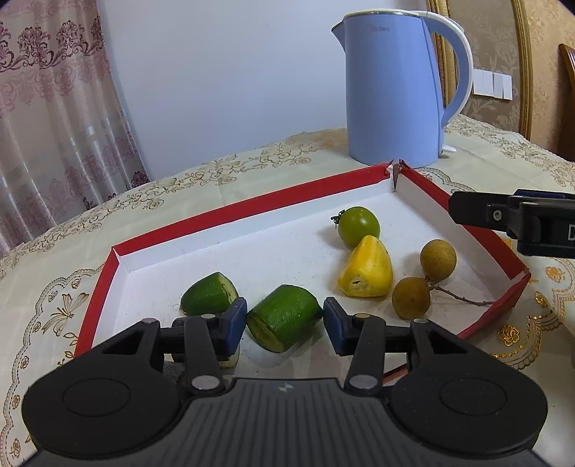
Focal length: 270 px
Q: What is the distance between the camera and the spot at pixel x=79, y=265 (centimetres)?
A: Roughly 28.7 centimetres.
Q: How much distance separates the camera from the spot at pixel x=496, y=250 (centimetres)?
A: Roughly 15.7 centimetres.
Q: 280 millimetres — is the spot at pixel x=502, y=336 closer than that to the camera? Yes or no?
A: Yes
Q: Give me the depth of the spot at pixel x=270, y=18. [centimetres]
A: Around 70.1 centimetres.
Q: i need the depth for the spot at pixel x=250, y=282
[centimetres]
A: The camera is 21.6 centimetres from the spot at pixel x=250, y=282.
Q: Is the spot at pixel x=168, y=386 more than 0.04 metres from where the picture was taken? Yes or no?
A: Yes
